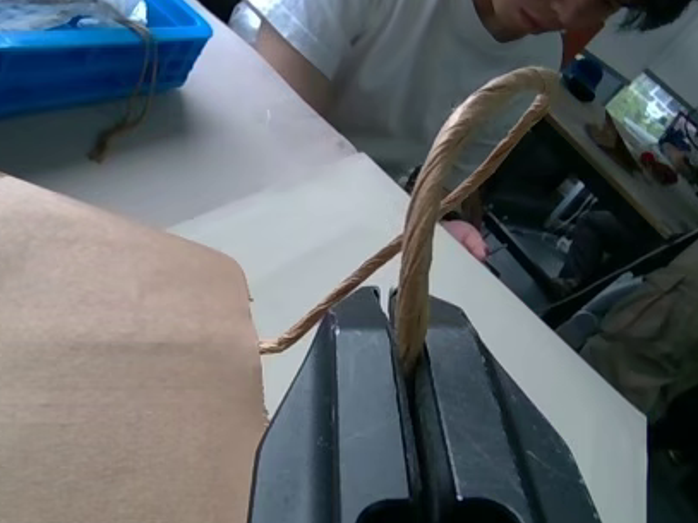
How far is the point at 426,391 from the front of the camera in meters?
0.07

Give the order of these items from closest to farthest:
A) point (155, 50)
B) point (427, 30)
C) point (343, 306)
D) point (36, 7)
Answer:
point (343, 306) → point (36, 7) → point (155, 50) → point (427, 30)

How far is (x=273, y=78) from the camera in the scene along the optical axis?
71.0cm

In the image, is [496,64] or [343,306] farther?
[496,64]

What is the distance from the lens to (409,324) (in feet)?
0.25

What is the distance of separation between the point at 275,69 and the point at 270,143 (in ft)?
0.58

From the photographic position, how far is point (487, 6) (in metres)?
0.79

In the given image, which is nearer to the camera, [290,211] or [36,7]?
[36,7]

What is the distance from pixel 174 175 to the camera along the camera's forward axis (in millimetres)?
454

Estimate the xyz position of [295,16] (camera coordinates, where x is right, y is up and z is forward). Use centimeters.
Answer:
(-6.0, 27.7, 76.7)

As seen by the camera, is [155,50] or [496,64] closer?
[155,50]

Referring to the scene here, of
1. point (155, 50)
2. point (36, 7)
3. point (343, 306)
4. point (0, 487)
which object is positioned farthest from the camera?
point (155, 50)

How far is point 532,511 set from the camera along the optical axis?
0.200ft

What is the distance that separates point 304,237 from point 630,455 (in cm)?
34.9

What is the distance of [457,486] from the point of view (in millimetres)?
62

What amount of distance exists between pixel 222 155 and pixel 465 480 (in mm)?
475

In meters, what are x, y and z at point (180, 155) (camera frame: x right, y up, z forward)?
(-0.119, 0.075, 0.476)

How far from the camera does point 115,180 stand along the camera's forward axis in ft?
1.34

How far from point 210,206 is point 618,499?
38.1 cm

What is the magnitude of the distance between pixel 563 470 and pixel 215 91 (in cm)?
56.3

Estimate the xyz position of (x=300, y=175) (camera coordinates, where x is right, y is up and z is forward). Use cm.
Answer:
(-4.1, 7.2, 57.5)

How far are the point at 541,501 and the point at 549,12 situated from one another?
0.74 metres

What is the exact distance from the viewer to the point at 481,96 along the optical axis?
85 millimetres
